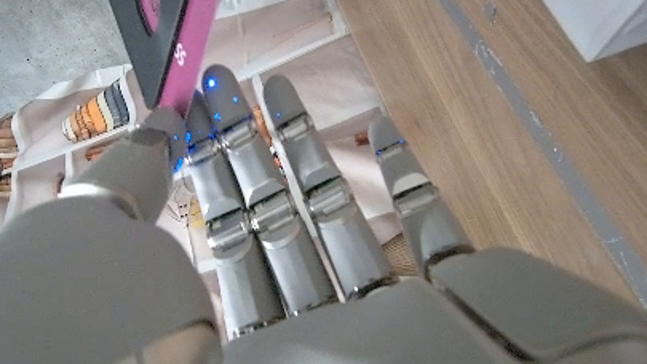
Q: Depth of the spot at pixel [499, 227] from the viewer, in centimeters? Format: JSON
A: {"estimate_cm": 39.8}
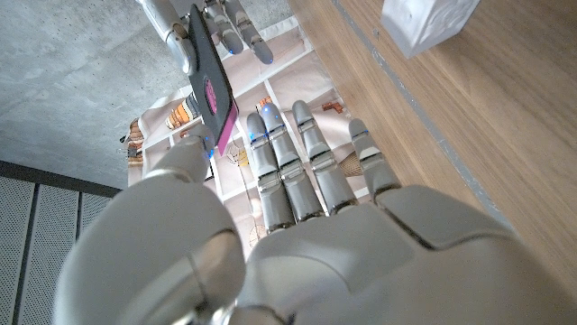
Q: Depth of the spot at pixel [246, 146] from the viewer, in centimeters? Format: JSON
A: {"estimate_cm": 69.4}
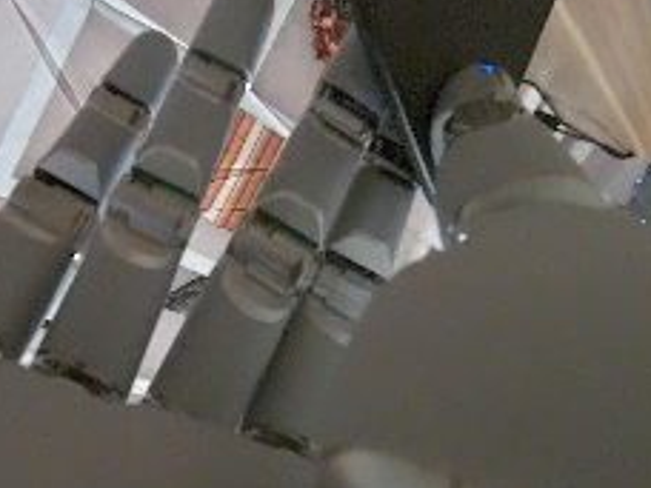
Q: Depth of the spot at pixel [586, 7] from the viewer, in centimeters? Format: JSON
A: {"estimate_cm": 55.9}
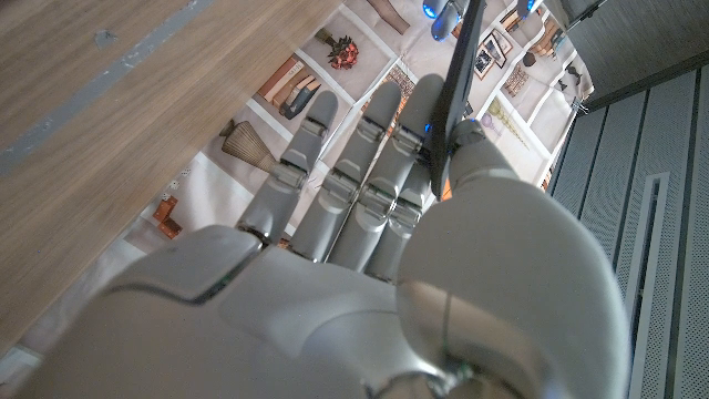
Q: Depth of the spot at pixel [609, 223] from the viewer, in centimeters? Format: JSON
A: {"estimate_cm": 124.4}
